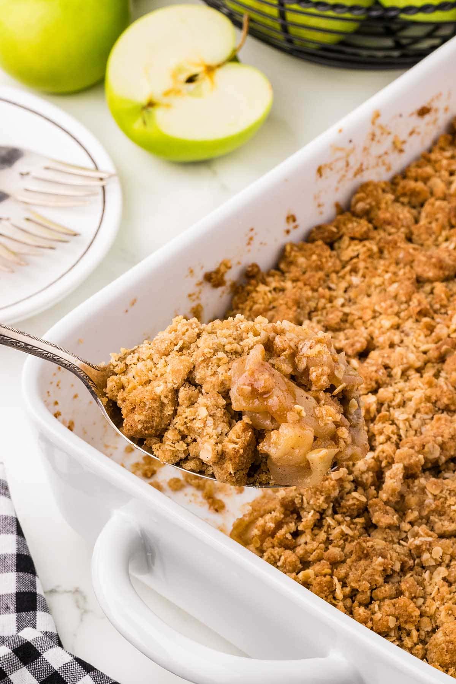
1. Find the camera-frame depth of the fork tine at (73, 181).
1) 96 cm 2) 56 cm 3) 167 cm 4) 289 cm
2
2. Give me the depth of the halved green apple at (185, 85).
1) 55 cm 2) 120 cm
1
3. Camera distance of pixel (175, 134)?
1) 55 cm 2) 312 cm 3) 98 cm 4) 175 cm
1
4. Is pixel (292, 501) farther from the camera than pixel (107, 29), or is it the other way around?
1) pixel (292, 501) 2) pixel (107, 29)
2
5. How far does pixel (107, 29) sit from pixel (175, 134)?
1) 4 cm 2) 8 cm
2
